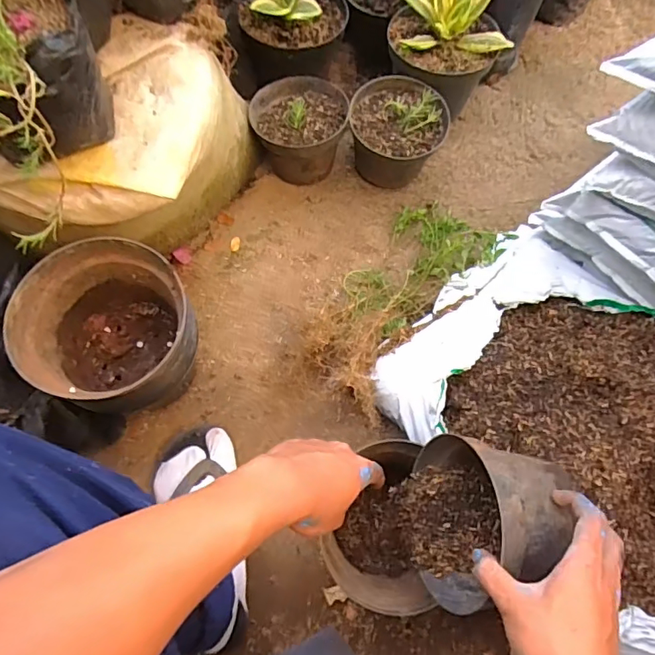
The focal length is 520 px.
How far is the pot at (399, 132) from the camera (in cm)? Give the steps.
Edges: (397, 74), (397, 189)
Physical size ≈ 17.9 cm
Apparent size = 189 − 74 = 115 px
Depth = focal length × physical size ÷ apparent size = 520 × 17.9 ÷ 115 = 80.9 cm
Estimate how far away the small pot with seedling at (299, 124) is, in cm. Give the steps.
Edges: (298, 76), (298, 185)
Physical size ≈ 17.5 cm
Apparent size = 185 − 76 = 109 px
Depth = focal length × physical size ÷ apparent size = 520 × 17.5 ÷ 109 = 83.5 cm
